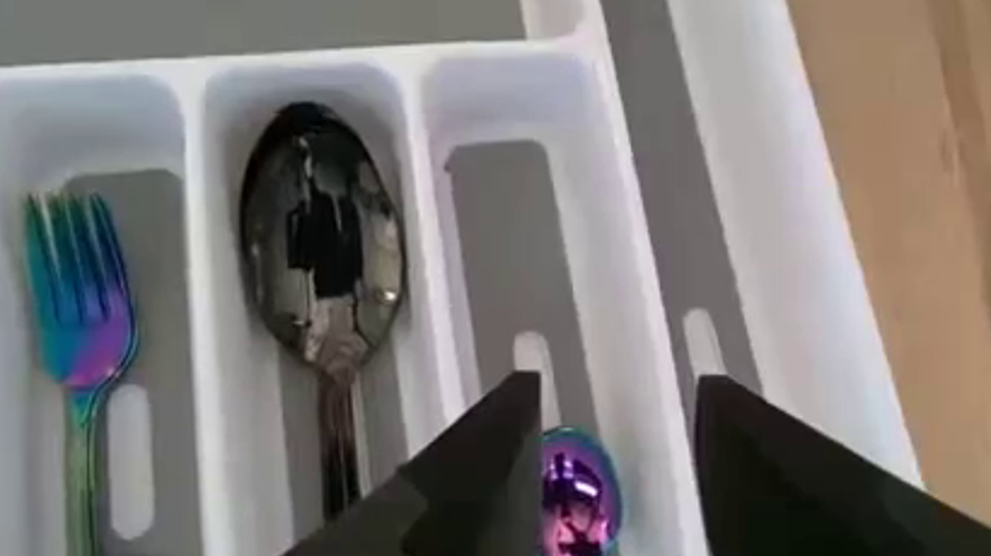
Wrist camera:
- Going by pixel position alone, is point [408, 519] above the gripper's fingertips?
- No
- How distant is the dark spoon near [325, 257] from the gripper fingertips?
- 134 millimeters
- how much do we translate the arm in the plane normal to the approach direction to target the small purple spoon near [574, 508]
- Left 5 millimeters, then down 79 millimeters
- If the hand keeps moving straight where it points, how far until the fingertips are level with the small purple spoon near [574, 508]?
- 83 millimeters
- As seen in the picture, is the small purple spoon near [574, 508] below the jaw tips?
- Yes
